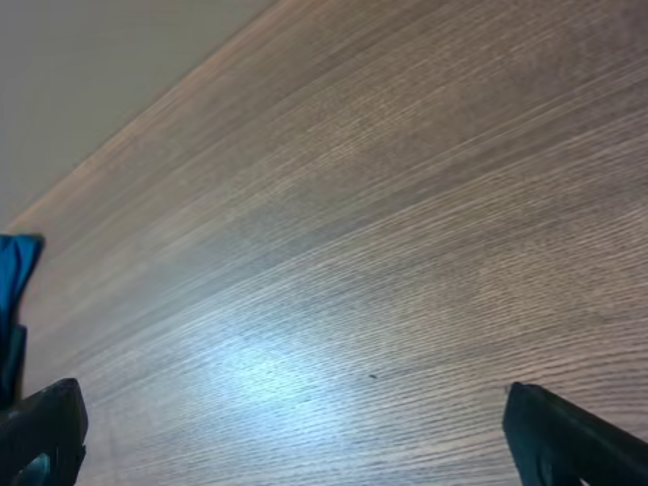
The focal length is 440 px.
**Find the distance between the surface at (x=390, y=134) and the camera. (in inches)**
12.1 in

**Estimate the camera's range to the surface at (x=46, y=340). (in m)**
0.477 m

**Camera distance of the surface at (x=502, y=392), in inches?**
9.5 in

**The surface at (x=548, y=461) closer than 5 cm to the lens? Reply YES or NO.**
NO

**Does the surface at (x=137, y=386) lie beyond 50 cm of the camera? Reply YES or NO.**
NO

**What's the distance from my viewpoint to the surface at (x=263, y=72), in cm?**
38.1 cm

